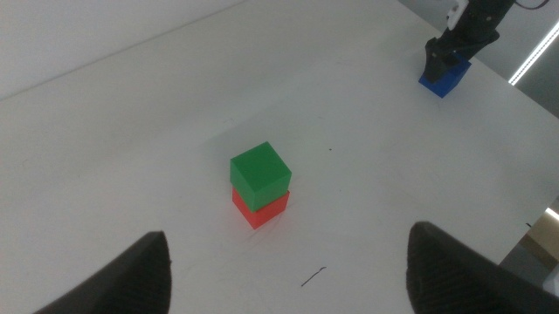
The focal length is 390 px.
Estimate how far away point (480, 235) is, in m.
0.533
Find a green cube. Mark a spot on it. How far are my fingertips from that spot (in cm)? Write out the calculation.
Where the fingertips would meet: pixel (292, 260), depth ≈ 11.9 cm
Green cube: pixel (260, 174), depth ≈ 43.7 cm
Ahead = object depth − fingertip depth = 43.7 − 11.9 = 31.8 cm
Right of the fingertips ≈ -2.4 cm
Down from the fingertips ≈ -1.2 cm
Total distance = √(ahead² + right² + down²) = √(31.8² + (-2.4)² + (-1.2)²) = 31.9 cm
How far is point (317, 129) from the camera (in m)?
0.635
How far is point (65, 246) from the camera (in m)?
0.480
